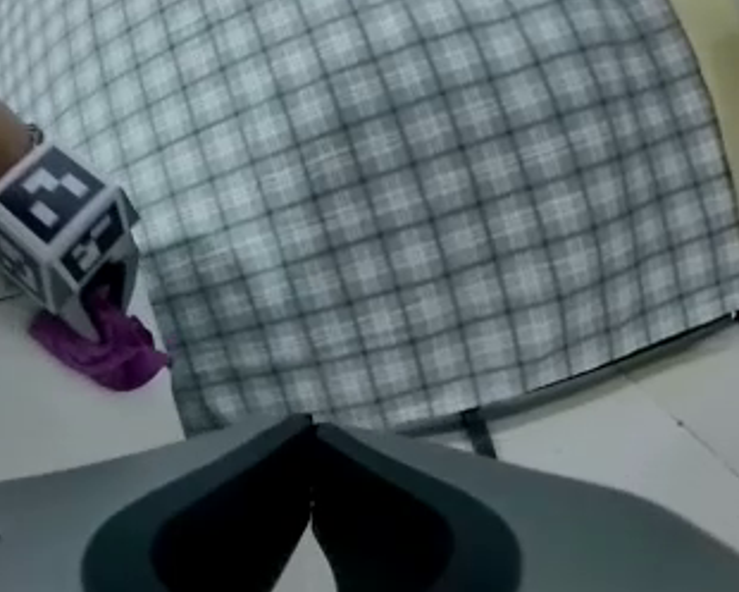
Question: Work out how far the point at (311, 230) is from the camera's viewpoint. Reply in plain English.
Answer: The point at (311, 230) lies at roughly 19.4 in from the camera.

Question: How far away does the point at (213, 311) sit from the point where this was shot? Reply in plain English.
Answer: The point at (213, 311) lies at roughly 20.9 in from the camera.

Question: Estimate depth: the point at (306, 199). Reply in plain English.
Answer: The point at (306, 199) has a depth from the camera of 19.0 in.

Question: Depth of the point at (415, 180) from the viewer? Reply in plain English.
Answer: The camera is separated from the point at (415, 180) by 18.4 in.

Question: What distance is the point at (113, 103) from the camera at? Reply in plain English.
Answer: From the look of it, the point at (113, 103) is 18.2 in from the camera.

Question: Quick sanity check: the point at (418, 196) more than 30 in out from the camera? Return a boolean.
Answer: False

Question: What's the depth of the point at (601, 464) in this frame? Reply in plain English.
Answer: Measured from the camera, the point at (601, 464) is 19.2 in away.

